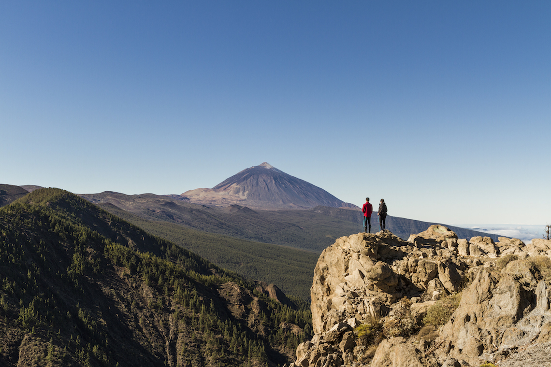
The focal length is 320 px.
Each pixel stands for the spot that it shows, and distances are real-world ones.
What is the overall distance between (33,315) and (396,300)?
217 feet

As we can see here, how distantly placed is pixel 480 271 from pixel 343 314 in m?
7.61

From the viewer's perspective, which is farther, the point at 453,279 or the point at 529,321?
the point at 453,279

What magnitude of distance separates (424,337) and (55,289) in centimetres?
8649

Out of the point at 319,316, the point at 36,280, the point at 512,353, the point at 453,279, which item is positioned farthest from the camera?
the point at 36,280

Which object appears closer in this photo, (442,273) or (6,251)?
(442,273)

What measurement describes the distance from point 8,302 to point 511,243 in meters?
76.4

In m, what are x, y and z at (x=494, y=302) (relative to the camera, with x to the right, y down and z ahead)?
(7.51, 4.09, 11.07)

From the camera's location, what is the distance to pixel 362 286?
65.9 feet

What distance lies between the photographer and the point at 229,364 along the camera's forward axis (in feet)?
244

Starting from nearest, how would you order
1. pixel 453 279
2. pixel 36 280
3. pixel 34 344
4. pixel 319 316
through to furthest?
pixel 453 279
pixel 319 316
pixel 34 344
pixel 36 280

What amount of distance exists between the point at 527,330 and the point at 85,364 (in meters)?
64.3

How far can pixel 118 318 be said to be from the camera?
259 feet

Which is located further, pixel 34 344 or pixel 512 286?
pixel 34 344

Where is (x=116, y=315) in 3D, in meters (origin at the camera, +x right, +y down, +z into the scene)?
(-39.28, 32.48, 79.56)

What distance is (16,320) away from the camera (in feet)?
183

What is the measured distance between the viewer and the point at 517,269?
40.2 feet

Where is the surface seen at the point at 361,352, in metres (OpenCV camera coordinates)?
(3.55, 7.00, 13.36)

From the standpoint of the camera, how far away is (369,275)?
1841 cm

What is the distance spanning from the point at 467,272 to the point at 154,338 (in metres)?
80.3

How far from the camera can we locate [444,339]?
446 inches

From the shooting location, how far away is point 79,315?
69.4m

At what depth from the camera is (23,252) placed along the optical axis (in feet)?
256
